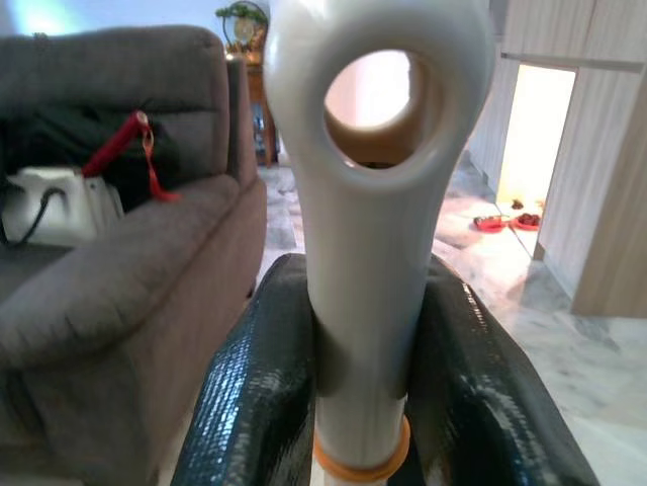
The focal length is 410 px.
**Can you tell if point <628, 183> is closer to the camera than point <5, 248>?**
nope

**Distance of point <342, 390> from camera < 20 centimetres?**
yep

**Given point <379, 305> and point <133, 115>, return the one closer to the camera.**
point <379, 305>

